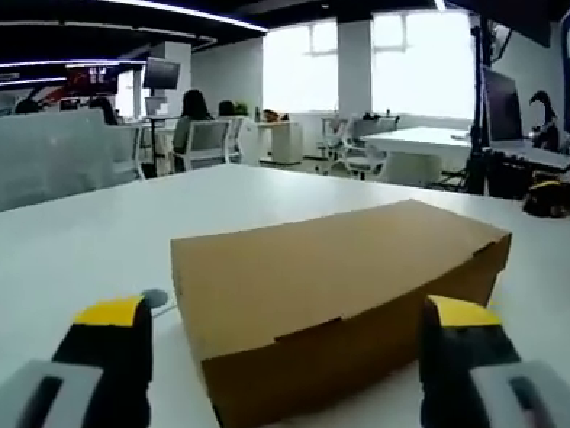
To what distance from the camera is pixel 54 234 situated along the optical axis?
1.525ft

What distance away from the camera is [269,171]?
39.45 inches

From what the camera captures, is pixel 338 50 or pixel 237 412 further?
pixel 338 50

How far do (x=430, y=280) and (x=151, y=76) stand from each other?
354.7 centimetres

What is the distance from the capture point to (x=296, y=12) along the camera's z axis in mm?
4594

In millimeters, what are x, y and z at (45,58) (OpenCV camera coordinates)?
(-4473, -2660, 3794)

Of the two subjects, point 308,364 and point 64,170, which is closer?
point 308,364

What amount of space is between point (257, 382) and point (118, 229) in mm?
464

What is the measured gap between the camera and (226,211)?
2.078 ft

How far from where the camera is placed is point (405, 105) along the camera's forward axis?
14.368 feet

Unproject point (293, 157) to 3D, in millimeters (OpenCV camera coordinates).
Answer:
(143, -911, 4886)

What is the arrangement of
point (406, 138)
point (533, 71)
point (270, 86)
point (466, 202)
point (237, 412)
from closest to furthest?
1. point (237, 412)
2. point (466, 202)
3. point (406, 138)
4. point (533, 71)
5. point (270, 86)

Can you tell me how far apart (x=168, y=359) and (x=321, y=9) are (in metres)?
5.529

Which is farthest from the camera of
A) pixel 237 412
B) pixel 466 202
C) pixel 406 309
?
pixel 466 202

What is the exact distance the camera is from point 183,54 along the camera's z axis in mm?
5388

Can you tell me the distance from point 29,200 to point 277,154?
4.392 m

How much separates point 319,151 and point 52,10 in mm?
4981

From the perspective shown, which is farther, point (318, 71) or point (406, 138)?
point (318, 71)

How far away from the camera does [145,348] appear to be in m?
0.093

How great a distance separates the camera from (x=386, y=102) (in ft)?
14.859

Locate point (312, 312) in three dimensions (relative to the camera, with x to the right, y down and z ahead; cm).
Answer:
(1.6, 5.9, 17.6)

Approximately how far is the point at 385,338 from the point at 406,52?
5.044 m

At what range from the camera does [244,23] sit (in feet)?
15.162
